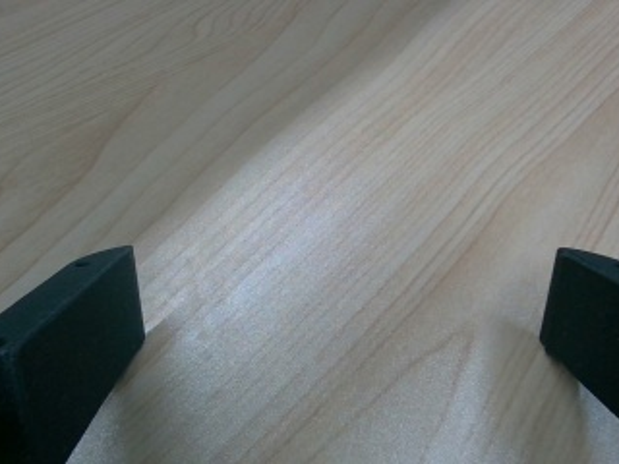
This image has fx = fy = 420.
Between the spot at (x=560, y=72) and the spot at (x=550, y=412), the nearer to the camera turns out to be the spot at (x=550, y=412).
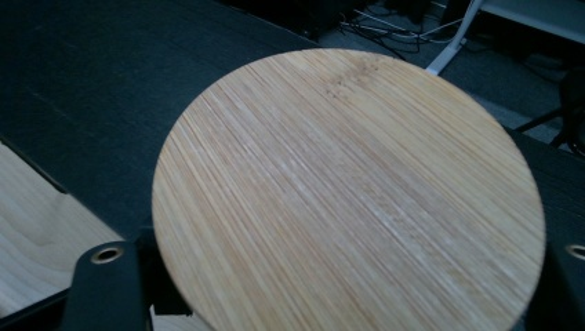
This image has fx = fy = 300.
Between the spot at (x=370, y=19) and the spot at (x=218, y=228), the nearer to the camera turns out to be the spot at (x=218, y=228).
